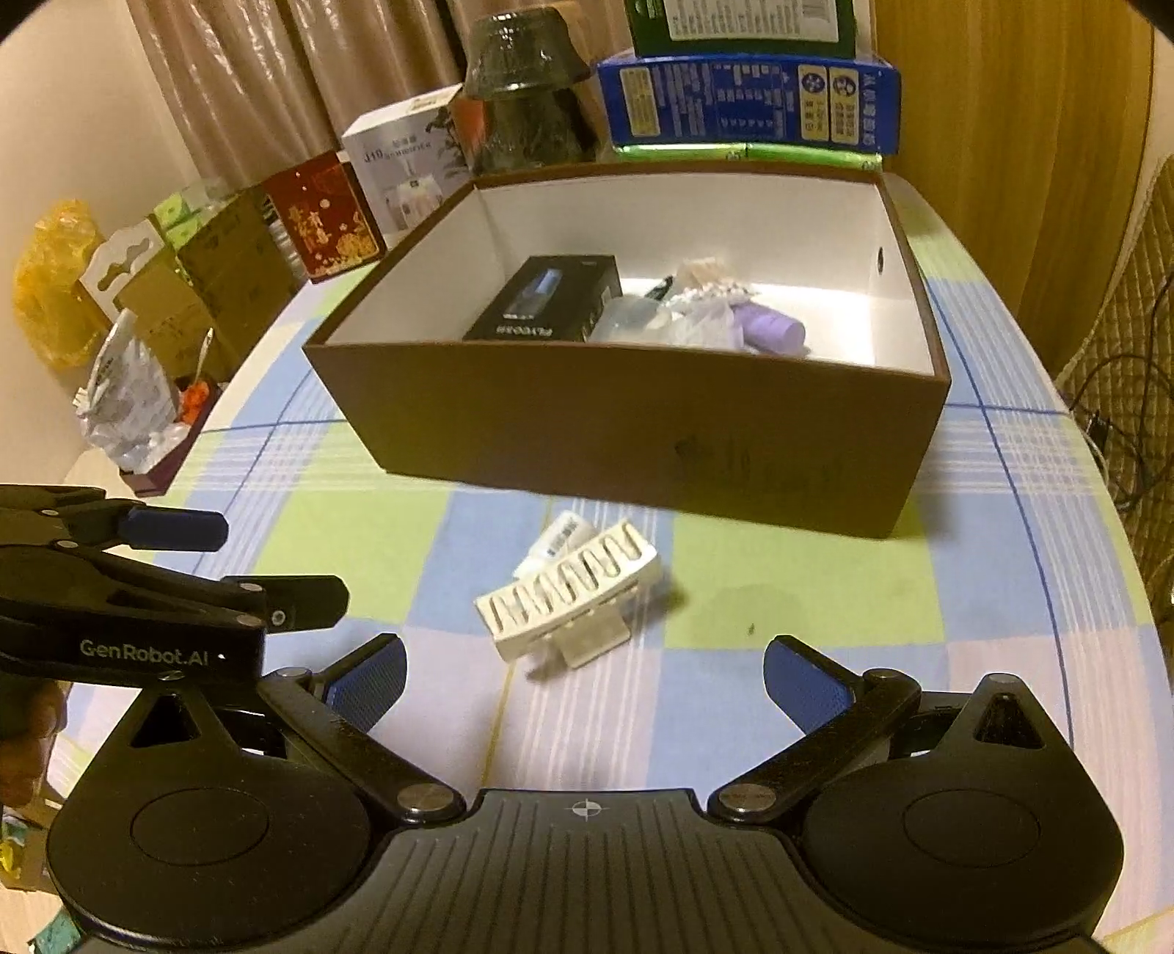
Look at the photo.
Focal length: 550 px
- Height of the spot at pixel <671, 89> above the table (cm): 16
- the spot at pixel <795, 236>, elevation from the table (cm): 5
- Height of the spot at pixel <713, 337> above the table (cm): 4
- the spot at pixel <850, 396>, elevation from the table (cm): 10
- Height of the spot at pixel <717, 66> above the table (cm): 18
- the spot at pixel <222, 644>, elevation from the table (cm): 18
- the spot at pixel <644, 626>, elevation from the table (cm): 0
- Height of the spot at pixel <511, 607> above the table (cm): 4
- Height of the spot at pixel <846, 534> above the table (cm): 0
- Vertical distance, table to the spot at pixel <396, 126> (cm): 17
